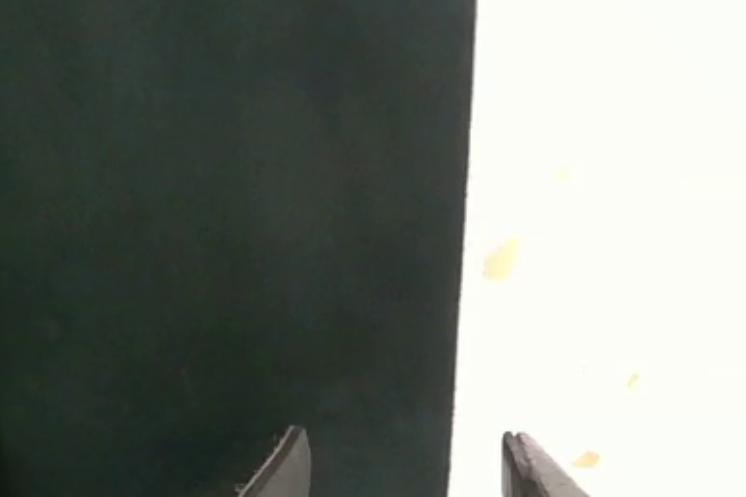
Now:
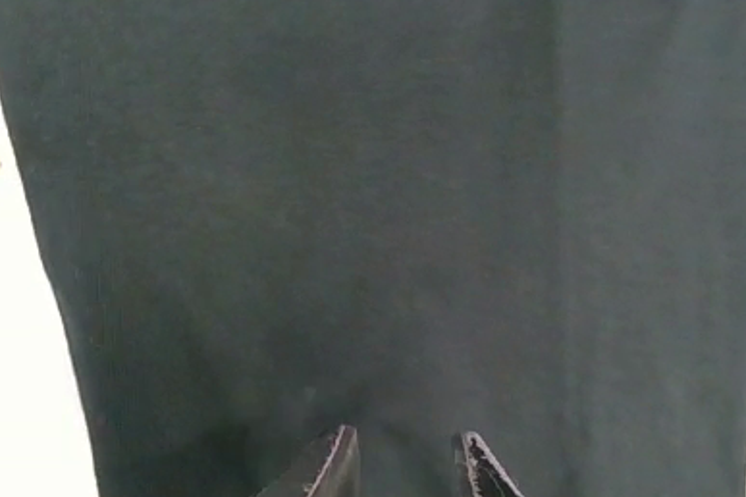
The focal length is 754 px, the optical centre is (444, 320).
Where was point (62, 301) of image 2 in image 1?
out of view
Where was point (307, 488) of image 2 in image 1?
on the gripper
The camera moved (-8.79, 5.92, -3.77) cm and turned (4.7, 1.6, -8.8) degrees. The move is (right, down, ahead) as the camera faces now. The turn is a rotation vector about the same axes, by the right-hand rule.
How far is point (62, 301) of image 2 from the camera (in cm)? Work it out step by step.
Match in image 1: out of view, so can't triangulate
Depth ≈ 14.1 cm
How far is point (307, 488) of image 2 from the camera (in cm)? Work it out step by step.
Match in image 1: it moves with the camera, so can't triangulate
Depth ≈ 10.6 cm
